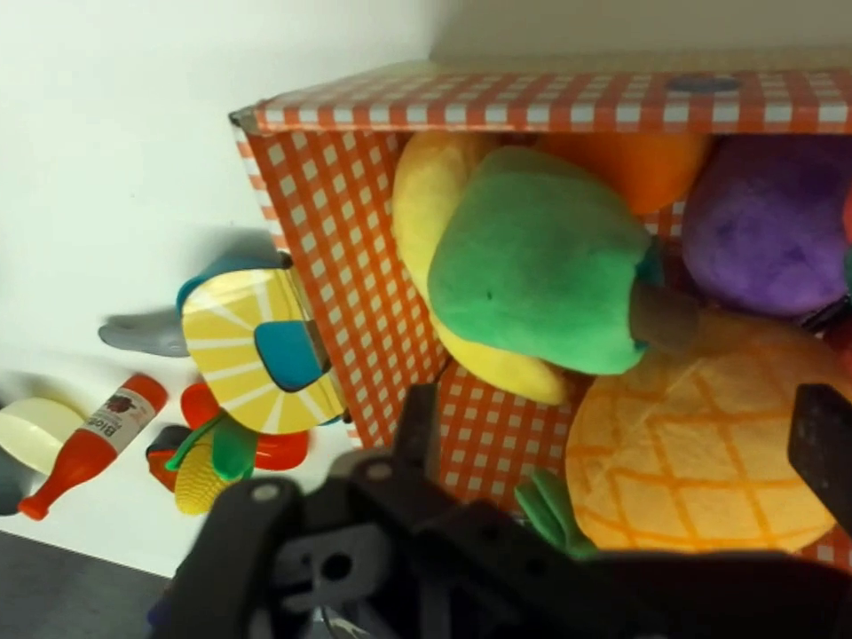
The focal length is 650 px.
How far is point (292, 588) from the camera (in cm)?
11.0
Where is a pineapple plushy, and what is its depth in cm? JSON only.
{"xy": [682, 480], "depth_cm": 18.9}
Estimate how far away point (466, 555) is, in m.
0.09
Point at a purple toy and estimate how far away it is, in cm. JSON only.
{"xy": [761, 232], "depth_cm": 19.5}
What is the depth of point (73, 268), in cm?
43.3
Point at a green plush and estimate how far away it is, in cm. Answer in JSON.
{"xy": [540, 258], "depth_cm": 17.8}
